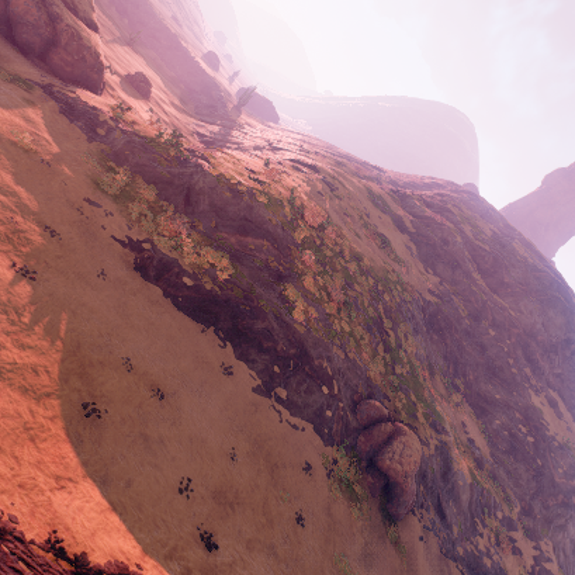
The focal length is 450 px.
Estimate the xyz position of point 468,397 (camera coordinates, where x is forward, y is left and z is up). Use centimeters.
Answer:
(3834, -1558, -917)

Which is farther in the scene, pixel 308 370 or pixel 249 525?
pixel 308 370

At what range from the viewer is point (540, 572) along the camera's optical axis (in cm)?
3196

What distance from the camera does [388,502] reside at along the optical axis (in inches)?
929

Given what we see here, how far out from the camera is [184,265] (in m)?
21.5

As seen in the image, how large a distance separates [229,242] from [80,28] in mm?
15810

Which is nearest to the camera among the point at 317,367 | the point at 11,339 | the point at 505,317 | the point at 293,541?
the point at 11,339

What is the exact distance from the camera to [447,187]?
226 feet

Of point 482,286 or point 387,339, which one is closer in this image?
point 387,339

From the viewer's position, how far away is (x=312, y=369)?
76.9 feet

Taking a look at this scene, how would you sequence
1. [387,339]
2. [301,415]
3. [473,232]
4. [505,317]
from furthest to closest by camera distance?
[473,232], [505,317], [387,339], [301,415]

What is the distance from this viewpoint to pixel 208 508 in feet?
48.3

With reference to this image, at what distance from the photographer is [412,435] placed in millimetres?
25167

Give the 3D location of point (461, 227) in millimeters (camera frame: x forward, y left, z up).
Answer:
(53041, -21528, 7538)

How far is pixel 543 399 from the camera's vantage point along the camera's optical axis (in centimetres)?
4463

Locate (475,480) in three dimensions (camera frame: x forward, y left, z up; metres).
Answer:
(30.36, -12.59, -12.57)

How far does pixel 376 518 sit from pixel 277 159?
2647cm

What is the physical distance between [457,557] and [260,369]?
1652 centimetres

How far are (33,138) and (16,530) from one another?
15888 millimetres

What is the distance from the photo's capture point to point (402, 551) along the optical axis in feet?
74.1

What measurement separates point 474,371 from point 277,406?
84.8 feet

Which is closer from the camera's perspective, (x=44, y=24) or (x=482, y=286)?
(x=44, y=24)

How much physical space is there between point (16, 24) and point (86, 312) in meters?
19.9
